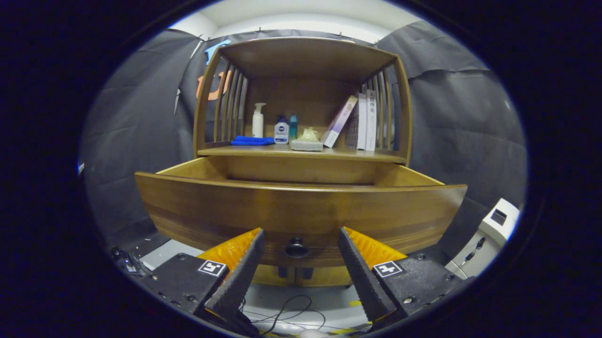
is the sponge located at [307, 140] further away than 0.2m from cam
yes
What's the camera depth reading for the white pump bottle located at [257, 120]?
0.550m
depth of the small white bottle located at [281, 131]
0.605m
what is distance between the blue cloth located at [252, 140] and the sponge located at [307, 140]
0.258m
What's the length of the vector from the small white bottle located at [281, 131] to the white pump bottle located at [257, 120]?
0.111m
What's the length of the vector from the point at [240, 145] to the point at [266, 64]?
0.378m
